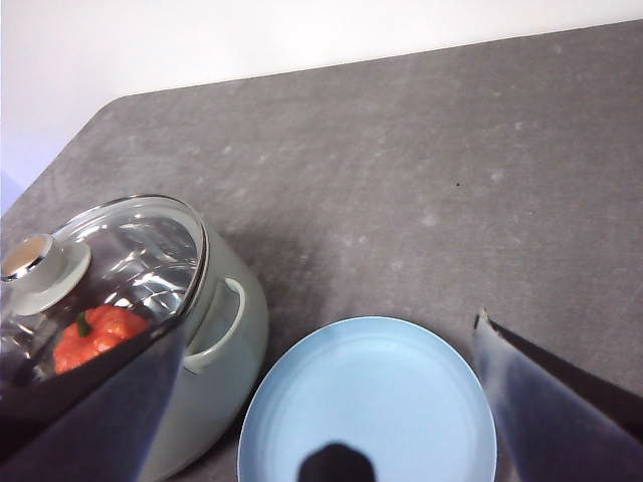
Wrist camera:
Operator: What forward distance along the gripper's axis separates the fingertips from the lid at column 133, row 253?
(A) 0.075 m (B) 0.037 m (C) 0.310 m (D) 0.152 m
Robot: C
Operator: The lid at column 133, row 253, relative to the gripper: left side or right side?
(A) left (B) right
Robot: A
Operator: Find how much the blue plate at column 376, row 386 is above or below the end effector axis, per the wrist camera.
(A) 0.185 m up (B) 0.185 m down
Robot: B
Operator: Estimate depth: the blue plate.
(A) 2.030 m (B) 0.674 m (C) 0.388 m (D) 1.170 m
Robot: C
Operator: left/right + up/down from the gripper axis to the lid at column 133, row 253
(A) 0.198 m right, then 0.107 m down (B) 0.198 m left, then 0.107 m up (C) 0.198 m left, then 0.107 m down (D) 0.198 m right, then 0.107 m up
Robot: C
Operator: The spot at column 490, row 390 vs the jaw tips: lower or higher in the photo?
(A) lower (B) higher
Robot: A
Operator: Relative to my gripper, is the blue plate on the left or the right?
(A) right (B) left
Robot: A
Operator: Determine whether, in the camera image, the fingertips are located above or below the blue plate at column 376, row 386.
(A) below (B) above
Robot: B
